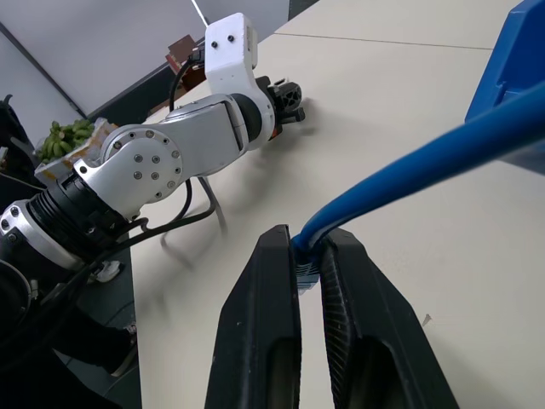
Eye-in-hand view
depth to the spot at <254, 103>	11.8in
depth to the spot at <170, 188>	10.3in
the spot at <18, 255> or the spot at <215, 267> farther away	the spot at <215, 267>
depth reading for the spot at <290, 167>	13.2in
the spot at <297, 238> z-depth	3.4in
